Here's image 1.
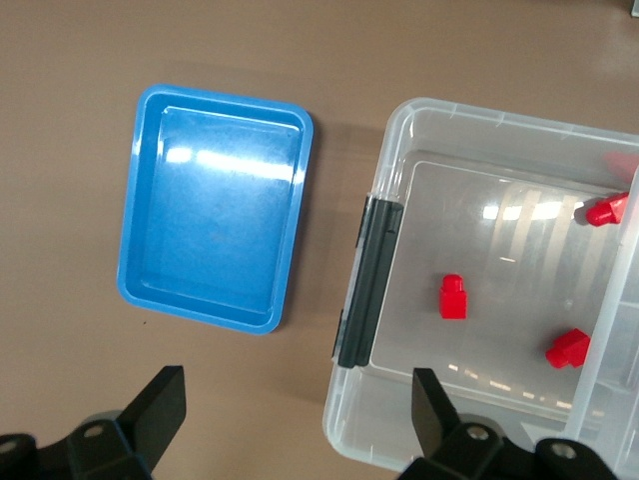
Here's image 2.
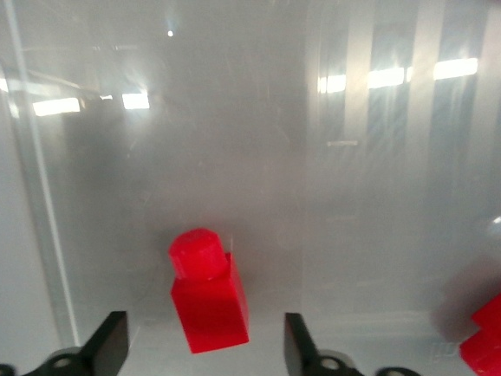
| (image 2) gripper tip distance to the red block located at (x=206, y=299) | 2.3 centimeters |
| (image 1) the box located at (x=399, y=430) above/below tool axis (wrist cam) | down by 18.0 centimeters |
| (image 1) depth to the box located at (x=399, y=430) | 45.1 centimeters |
